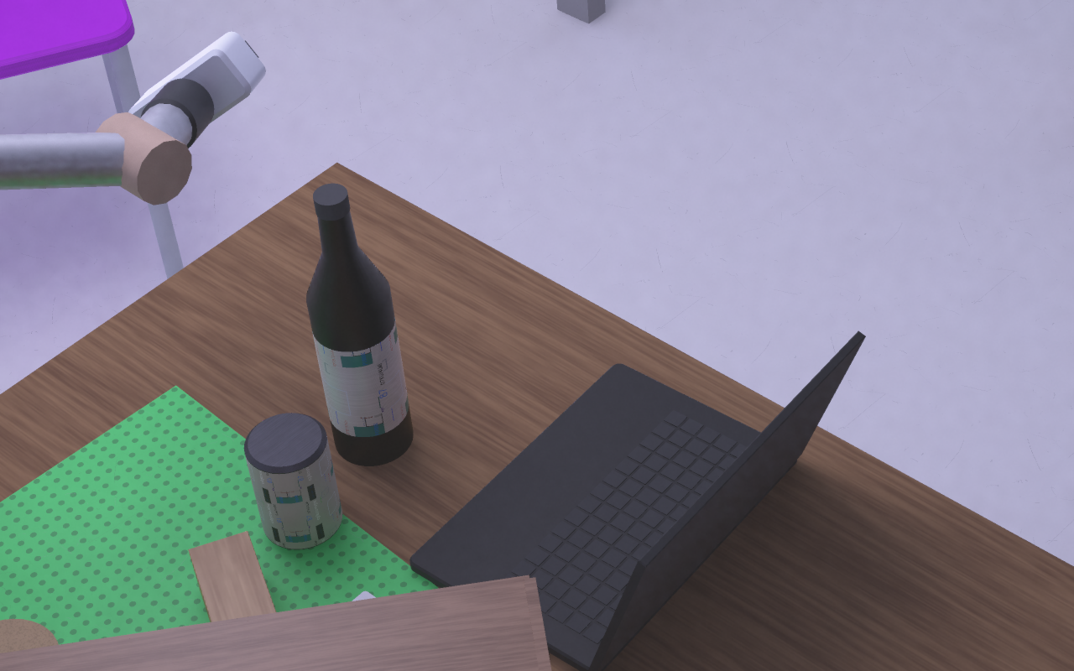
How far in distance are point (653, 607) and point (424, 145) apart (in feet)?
5.450

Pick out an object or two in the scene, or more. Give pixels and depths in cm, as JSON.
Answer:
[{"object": "can", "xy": [294, 481], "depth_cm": 176.2}]

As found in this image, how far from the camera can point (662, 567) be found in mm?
1605

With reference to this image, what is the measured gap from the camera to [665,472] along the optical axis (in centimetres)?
184.8

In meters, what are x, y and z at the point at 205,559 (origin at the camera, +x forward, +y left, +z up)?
(1.754, 0.290, -0.196)

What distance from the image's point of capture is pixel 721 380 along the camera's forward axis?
1952 millimetres

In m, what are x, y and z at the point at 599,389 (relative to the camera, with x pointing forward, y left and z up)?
(1.935, -0.060, -0.052)

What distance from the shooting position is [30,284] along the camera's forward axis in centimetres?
307.0

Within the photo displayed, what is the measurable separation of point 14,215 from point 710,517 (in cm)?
186.3

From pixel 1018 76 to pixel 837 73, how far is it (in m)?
0.291

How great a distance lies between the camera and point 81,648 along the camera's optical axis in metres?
1.480

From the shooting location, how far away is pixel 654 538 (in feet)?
5.875

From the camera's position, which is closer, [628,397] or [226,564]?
[226,564]

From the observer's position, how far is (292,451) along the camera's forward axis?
176.6 cm

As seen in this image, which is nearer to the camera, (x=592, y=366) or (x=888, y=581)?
(x=888, y=581)

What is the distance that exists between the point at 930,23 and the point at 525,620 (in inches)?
85.76

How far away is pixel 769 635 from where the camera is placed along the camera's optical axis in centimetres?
172.2

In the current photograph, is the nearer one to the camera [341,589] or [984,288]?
[341,589]
